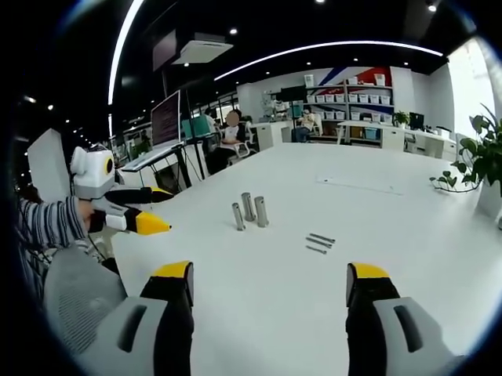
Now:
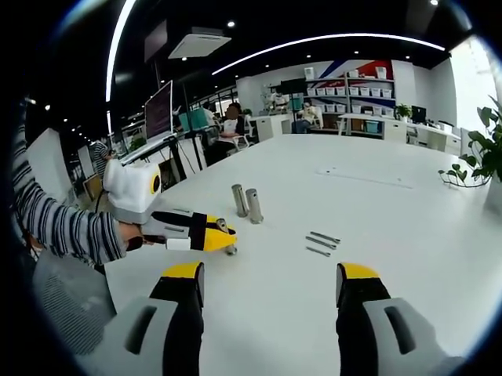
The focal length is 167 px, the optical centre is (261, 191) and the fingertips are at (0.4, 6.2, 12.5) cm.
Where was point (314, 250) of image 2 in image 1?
[313, 248]
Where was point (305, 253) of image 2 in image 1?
[305, 253]
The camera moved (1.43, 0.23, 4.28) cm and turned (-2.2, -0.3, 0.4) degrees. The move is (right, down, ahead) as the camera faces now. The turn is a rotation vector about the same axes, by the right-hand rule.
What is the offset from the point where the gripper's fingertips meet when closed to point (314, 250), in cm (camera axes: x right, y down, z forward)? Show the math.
Same point in image 1: (313, 248)
Lens distortion: small
Corrected for the turn = (313, 248) rotated by (2.2, 0.3, -0.4) degrees = (314, 241)
Disparity in y = 241 − 250 = -9 px, too small to triangulate
Depth by eye ≈ 22.7 cm
Right of the camera ≈ 7.9 cm
Down from the camera ≈ 8.7 cm
Offset = (right, down, depth) − fingertips = (7.9, 8.7, 22.7) − (0.4, 6.2, 12.5) = (7.5, 2.5, 10.2) cm
If I closed now, would that point be between the fingertips? no
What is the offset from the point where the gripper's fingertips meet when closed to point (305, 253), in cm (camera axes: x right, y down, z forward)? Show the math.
Same point in image 1: (305, 253)
Lens distortion: small
Corrected for the turn = (305, 253) rotated by (2.2, 0.3, -0.4) degrees = (306, 246)
Disparity in y = 246 − 253 = -7 px, too small to triangulate
Depth by eye ≈ 22.6 cm
Right of the camera ≈ 6.4 cm
Down from the camera ≈ 9.1 cm
Offset = (right, down, depth) − fingertips = (6.4, 9.1, 22.6) − (0.4, 6.2, 12.5) = (6.0, 2.9, 10.1) cm
If I closed now, would that point be between the fingertips? no
